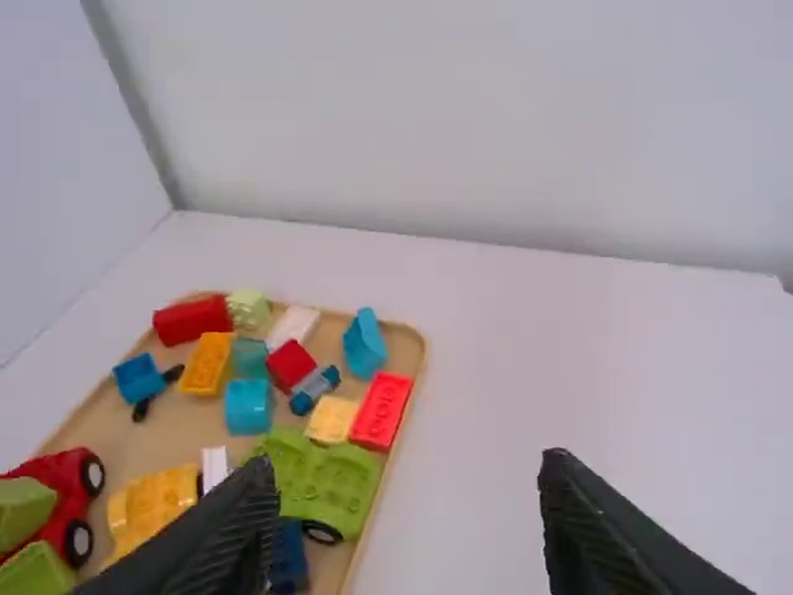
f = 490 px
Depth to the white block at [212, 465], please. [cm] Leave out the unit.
31.8

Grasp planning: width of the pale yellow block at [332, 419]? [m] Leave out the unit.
0.032

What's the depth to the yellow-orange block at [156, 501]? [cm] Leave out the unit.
31.7

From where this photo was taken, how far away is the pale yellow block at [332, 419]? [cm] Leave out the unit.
36.6

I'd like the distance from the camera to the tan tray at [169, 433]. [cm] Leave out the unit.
38.6

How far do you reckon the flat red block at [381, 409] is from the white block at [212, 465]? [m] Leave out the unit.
0.127

